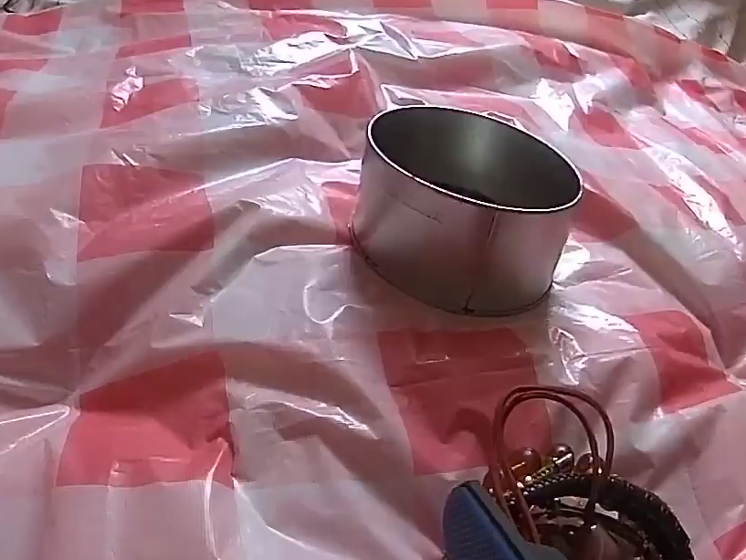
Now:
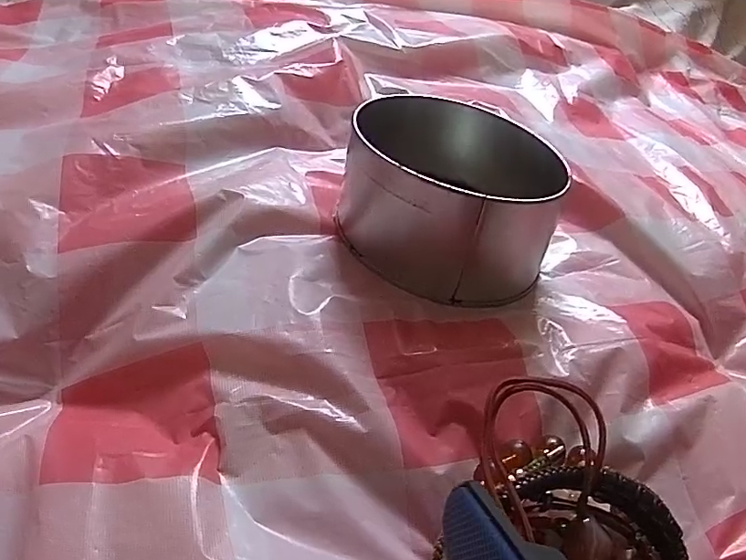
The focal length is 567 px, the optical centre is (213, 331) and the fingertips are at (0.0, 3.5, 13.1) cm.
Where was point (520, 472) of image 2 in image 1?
[529, 479]
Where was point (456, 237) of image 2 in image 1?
[468, 247]
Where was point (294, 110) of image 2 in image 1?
[311, 121]
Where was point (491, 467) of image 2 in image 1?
[500, 474]
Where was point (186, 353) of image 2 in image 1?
[202, 361]
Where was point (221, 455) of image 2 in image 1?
[235, 460]
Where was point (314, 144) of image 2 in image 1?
[331, 155]
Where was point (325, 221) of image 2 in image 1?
[340, 231]
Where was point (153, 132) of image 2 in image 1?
[172, 143]
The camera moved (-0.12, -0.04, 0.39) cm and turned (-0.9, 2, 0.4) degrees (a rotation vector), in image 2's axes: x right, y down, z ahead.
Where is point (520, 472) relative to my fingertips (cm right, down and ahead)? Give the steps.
Match in image 1: (529, 479)
Lens distortion: too large to triangulate
Depth ~ 14.9 cm
Right of the camera ~ 9.3 cm
Down from the camera ~ 4.2 cm
Offset = (right, down, depth) - fingertips = (9.3, 4.2, 14.9) - (0.0, 3.5, 13.1) = (9.3, 0.7, 1.8) cm
Would closing now pinch that exact spot? no
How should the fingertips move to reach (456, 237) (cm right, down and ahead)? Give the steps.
Match in image 1: (468, 247)
Lens distortion: too large to triangulate
Depth ~ 19.1 cm
Right of the camera ~ 8.8 cm
Down from the camera ~ -3.5 cm
Offset = (right, down, depth) - fingertips = (8.8, -3.5, 19.1) - (0.0, 3.5, 13.1) = (8.8, -7.0, 6.0) cm
Would closing now pinch that exact spot? no
